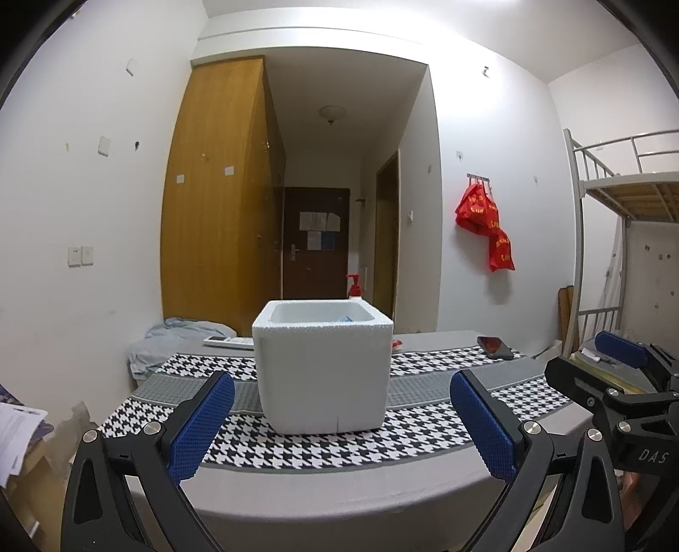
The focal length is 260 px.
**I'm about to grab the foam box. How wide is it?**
~0.170m

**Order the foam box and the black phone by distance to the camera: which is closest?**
the foam box

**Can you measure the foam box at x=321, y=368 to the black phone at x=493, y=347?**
~0.553m

